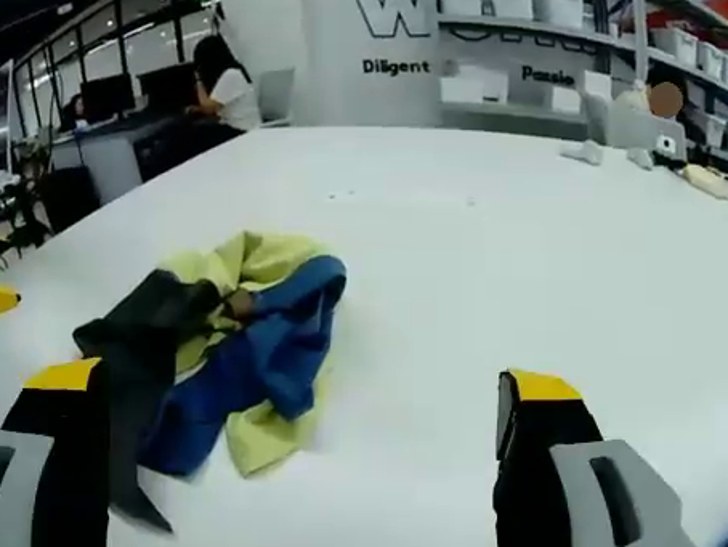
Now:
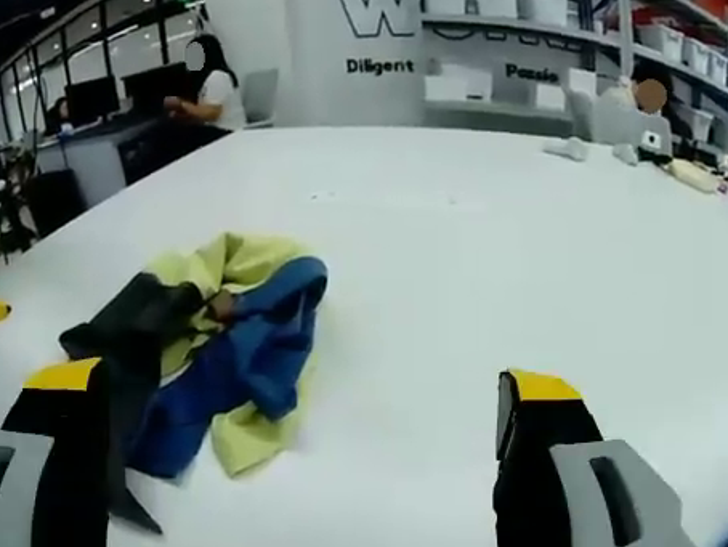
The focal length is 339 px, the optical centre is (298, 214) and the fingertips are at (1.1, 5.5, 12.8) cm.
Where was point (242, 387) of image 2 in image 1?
[260, 385]
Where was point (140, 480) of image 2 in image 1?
[151, 478]
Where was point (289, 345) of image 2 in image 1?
[307, 344]
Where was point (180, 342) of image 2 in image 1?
[196, 340]
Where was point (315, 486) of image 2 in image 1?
[329, 487]
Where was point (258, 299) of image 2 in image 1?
[276, 298]
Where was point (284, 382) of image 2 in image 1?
[301, 381]
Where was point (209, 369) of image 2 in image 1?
[225, 367]
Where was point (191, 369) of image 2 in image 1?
[207, 367]
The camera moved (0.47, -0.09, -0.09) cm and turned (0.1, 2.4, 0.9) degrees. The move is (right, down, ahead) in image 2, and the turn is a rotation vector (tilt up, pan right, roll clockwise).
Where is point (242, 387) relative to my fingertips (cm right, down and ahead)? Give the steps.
Match in image 1: (260, 385)
Lens distortion: too large to triangulate
Depth by eye: about 19.0 cm
Right of the camera: about -3.4 cm
Down from the camera: about 10.8 cm
Offset = (right, down, depth) - fingertips = (-3.4, 10.8, 19.0) - (1.1, 5.5, 12.8) = (-4.5, 5.3, 6.2) cm
Between the fingers? no
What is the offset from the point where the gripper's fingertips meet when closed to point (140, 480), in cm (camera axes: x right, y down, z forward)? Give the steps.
Match in image 1: (151, 478)
Lens distortion: too large to triangulate
Depth by eye: about 15.7 cm
Right of the camera: about -10.7 cm
Down from the camera: about 18.0 cm
Offset = (right, down, depth) - fingertips = (-10.7, 18.0, 15.7) - (1.1, 5.5, 12.8) = (-11.8, 12.5, 2.9) cm
Between the fingers? no
